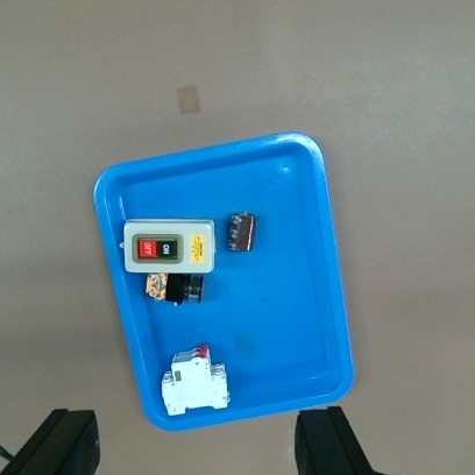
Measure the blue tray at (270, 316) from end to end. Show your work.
True size ≈ 33.1 cm
Endpoints: (202, 148), (252, 417)
Size in the image = √((252 − 202)² + (417 − 148)²) = 274 px
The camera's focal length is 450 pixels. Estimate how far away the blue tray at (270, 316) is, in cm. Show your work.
Distance = focal length × true size / size in the image = 450 × 33.1 / 274 = 54.4 cm
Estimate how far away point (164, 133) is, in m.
0.523
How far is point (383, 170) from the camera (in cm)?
53.6
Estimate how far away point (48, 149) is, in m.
0.524
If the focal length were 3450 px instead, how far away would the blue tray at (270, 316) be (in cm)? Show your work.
Distance = focal length × true size / size in the image = 3450 × 33.1 / 274 = 416.8 cm
